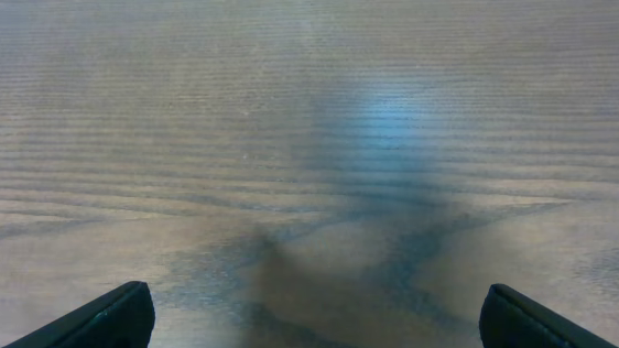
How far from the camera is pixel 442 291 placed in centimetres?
16.7

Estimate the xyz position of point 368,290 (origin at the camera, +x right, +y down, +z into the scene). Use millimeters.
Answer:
(28, 55, 169)

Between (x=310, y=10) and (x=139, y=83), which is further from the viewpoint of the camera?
(x=310, y=10)

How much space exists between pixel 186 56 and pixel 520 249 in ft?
0.752

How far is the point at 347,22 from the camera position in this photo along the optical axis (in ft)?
0.804

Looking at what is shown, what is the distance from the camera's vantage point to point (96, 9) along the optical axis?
0.879 feet

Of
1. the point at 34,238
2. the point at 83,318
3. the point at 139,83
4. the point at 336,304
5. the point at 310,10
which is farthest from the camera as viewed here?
the point at 310,10

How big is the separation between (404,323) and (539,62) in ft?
0.595

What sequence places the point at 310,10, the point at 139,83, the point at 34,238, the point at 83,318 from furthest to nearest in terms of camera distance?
the point at 310,10
the point at 139,83
the point at 34,238
the point at 83,318

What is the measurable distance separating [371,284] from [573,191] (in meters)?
0.118

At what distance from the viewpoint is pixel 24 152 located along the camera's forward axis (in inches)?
8.45

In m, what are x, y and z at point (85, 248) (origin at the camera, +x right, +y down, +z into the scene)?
(-0.117, 0.039, 0.187)

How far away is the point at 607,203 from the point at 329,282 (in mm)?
148

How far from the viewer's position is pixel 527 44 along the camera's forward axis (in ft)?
0.749

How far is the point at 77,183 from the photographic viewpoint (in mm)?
204

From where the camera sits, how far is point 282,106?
0.218 meters

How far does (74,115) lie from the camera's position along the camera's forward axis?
225 mm

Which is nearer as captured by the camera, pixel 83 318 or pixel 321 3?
pixel 83 318

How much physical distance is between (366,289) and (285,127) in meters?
0.101

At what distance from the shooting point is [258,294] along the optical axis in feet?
0.563

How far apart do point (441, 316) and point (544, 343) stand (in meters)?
0.100

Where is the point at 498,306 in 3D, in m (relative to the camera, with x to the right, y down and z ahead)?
(0.046, 0.032, 0.086)

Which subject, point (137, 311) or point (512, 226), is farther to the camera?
point (512, 226)
